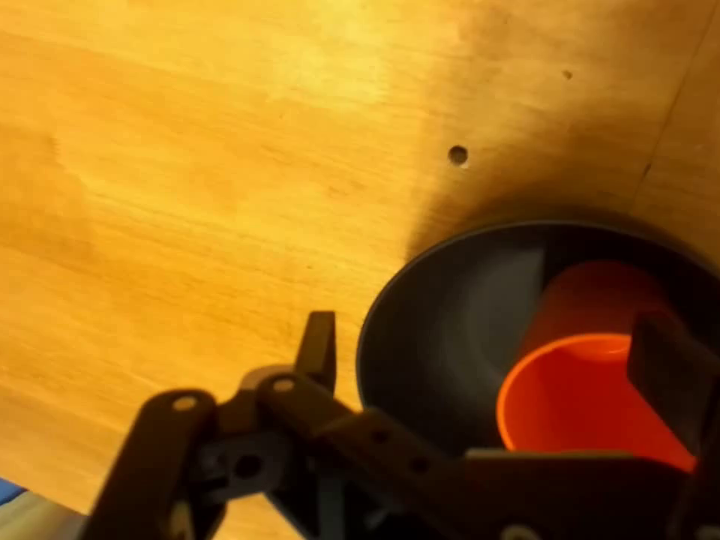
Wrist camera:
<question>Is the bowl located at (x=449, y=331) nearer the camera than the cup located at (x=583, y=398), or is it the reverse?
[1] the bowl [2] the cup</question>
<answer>2</answer>
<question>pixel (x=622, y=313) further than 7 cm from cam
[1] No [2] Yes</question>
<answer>2</answer>
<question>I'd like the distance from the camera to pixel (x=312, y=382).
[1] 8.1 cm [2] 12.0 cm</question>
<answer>2</answer>
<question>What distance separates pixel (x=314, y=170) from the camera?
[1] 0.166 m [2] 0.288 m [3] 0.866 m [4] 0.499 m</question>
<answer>2</answer>
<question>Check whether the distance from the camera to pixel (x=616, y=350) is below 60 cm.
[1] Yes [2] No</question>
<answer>1</answer>
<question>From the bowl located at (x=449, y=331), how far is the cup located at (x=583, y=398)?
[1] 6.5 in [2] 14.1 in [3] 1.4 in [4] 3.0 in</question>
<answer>4</answer>
